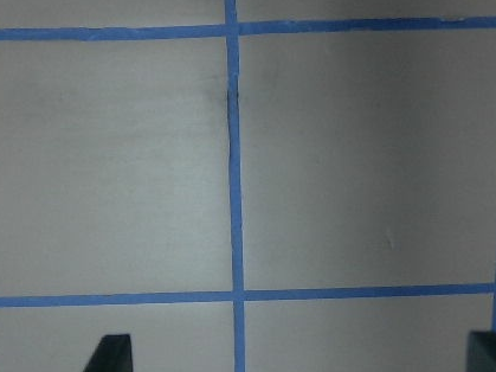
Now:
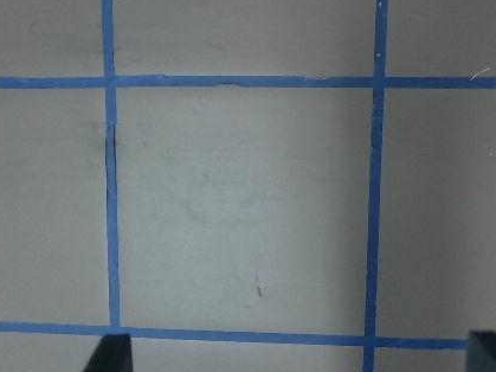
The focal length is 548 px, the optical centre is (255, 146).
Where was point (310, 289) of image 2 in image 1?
[442, 239]
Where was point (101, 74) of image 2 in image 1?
[221, 21]
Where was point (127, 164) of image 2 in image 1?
[250, 118]
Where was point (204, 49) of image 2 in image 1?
out of view
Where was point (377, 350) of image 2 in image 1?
out of view
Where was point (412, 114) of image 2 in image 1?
out of view
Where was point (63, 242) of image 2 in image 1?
[181, 205]
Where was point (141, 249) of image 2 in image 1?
[266, 208]
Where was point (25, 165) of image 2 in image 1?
[137, 124]
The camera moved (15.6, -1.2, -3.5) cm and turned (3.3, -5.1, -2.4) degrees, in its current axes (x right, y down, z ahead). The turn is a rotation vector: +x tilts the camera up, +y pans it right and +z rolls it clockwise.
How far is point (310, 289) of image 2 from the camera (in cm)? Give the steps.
In image 1: (442, 239)
Lens distortion: small
With the camera's turn undone = (442, 239) rotated by (-3.3, 5.1, 2.4) degrees = (496, 285)
Disparity in x = 496 − 310 = 186 px
Pixels from centre = 496 − 255 = 241 px
Depth = (focal length × move right − pixels from centre × move ahead) / disparity = (548 × 15.6 − 241 × (-3.5)) / 186 = (8548.8 − (-843.5)) / 186 = 9392.3 / 186 = 50.5 cm
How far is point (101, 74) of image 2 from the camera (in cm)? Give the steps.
In image 1: (221, 21)
Lens distortion: small
With the camera's turn undone = (221, 21) rotated by (-3.3, 5.1, 2.4) degrees = (274, 54)
Disparity in x = 274 − 101 = 173 px
Pixels from centre = 274 − 255 = 19 px
Depth = (focal length × move right − pixels from centre × move ahead) / disparity = (548 × 15.6 − 19 × (-3.5)) / 173 = (8548.8 − (-66.5)) / 173 = 8615.3 / 173 = 49.8 cm
